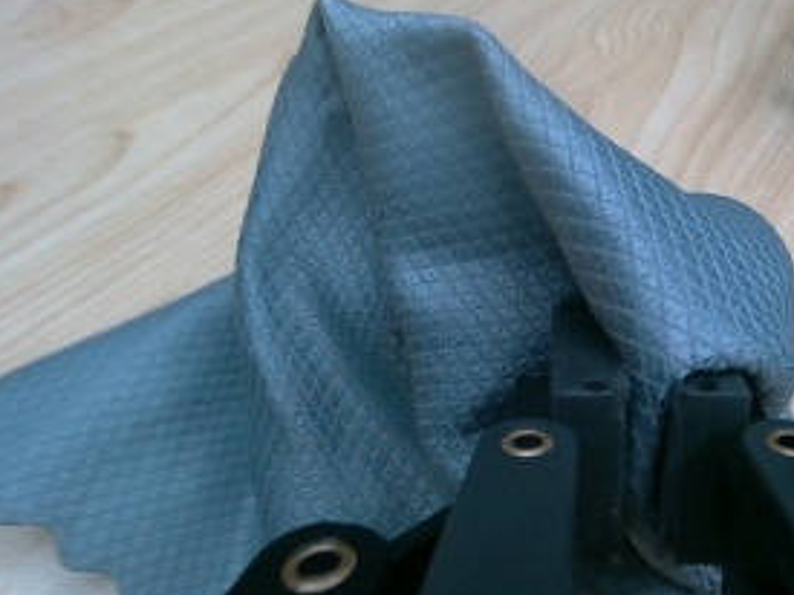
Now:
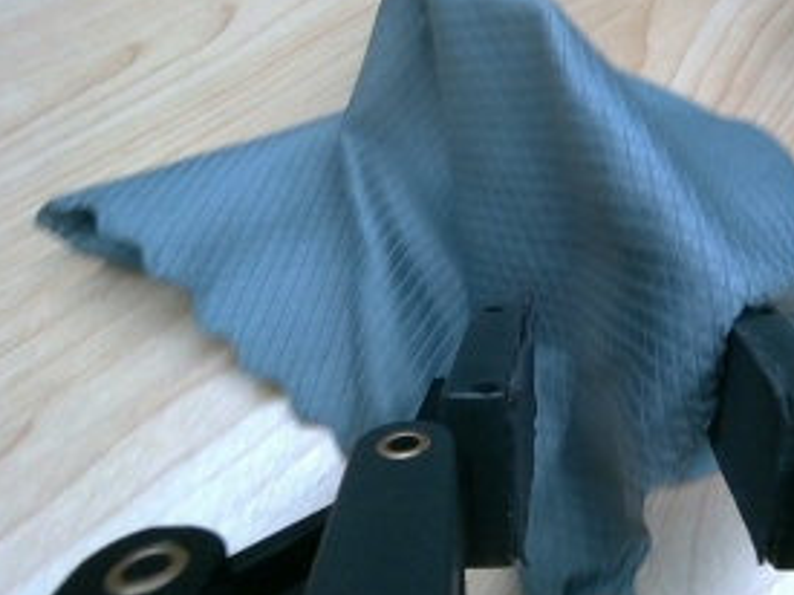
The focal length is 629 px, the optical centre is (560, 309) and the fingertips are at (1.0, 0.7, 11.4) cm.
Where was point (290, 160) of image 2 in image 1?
[175, 340]
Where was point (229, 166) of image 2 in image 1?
[103, 356]
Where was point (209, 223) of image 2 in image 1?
[73, 437]
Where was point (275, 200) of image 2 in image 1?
[157, 392]
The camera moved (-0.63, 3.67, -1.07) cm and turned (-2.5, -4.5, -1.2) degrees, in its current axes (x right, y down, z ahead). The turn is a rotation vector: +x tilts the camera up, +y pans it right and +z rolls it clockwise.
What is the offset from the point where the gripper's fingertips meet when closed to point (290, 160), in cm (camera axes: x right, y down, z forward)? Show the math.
In image 1: (175, 340)
Lens distortion: small
Corrected for the turn = (175, 340) rotated by (2.5, 4.5, 1.2) degrees = (240, 305)
Disparity in y = 305 - 160 = 145 px
Pixels from centre = 305 - 309 = -4 px
Depth = (focal length · move down - pixels from centre · move ahead) / disparity = (629 · 3.67 - (-4) · (-1.07)) / 145 = (2308.43 - 4.28) / 145 = 2304.15 / 145 = 15.9 cm
Right of the camera = (x - centre x) · depth / focal length = (290 - 560) · 15.9 / 629 = -6.8 cm
Down from the camera = (y - centre y) · depth / focal length = (160 - 309) · 15.9 / 629 = -3.8 cm
Offset = (right, down, depth) - fingertips = (-6.8, -3.8, 15.9) - (1.0, 0.7, 11.4) = (-7.8, -4.5, 4.5) cm
Between the fingers? no
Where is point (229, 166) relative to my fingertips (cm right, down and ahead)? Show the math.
In image 1: (103, 356)
Lens distortion: small
Corrected for the turn = (103, 356) rotated by (2.5, 4.5, 1.2) degrees = (175, 318)
Disparity in y = 318 - 166 = 152 px
Pixels from centre = 318 - 309 = 9 px
Depth = (focal length · move down - pixels from centre · move ahead) / disparity = (629 · 3.67 - 9 · (-1.07)) / 152 = (2308.43 - (-9.63)) / 152 = 2318.06 / 152 = 15.3 cm
Right of the camera = (x - centre x) · depth / focal length = (229 - 560) · 15.3 / 629 = -8.1 cm
Down from the camera = (y - centre y) · depth / focal length = (166 - 309) · 15.3 / 629 = -3.5 cm
Offset = (right, down, depth) - fingertips = (-8.1, -3.5, 15.3) - (1.0, 0.7, 11.4) = (-9.1, -4.2, 3.9) cm
Between the fingers? no
